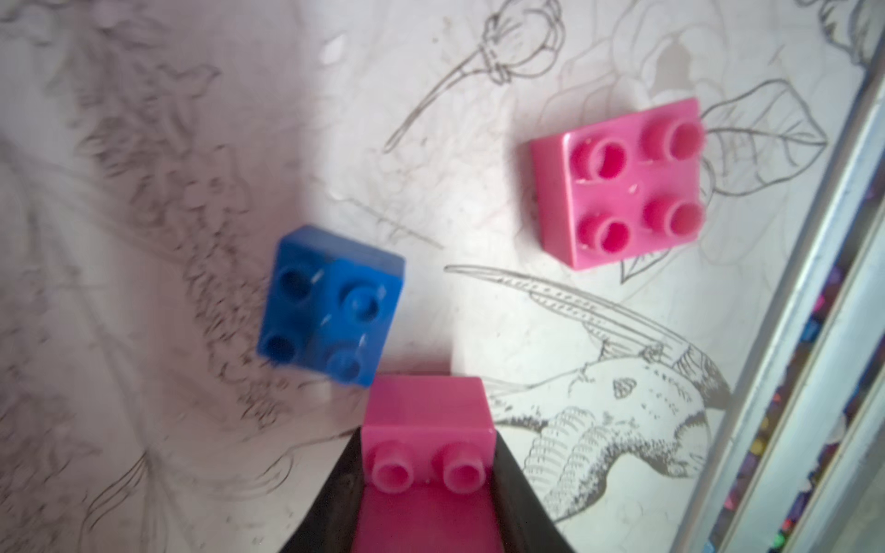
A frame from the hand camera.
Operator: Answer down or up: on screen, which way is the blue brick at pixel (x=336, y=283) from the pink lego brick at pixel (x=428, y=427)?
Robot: Up.
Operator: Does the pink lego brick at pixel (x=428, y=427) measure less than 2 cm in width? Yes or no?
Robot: No.
